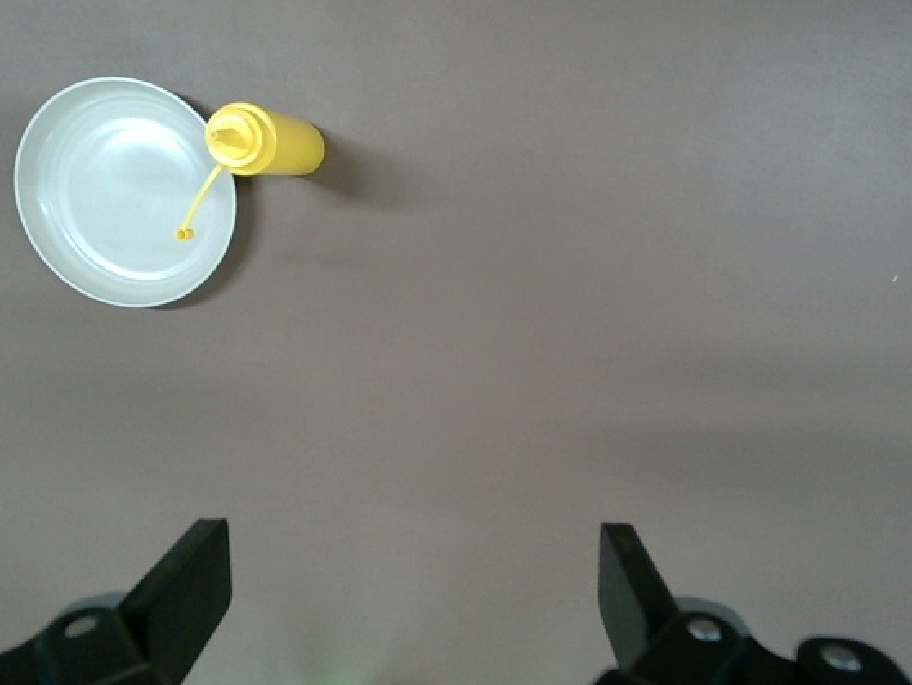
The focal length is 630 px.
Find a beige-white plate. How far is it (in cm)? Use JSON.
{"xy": [116, 188], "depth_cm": 57.5}
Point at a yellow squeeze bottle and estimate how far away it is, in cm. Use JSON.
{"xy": [267, 139], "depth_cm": 43.2}
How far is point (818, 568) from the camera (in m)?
0.612
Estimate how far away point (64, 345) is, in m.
0.616
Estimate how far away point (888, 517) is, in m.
0.596
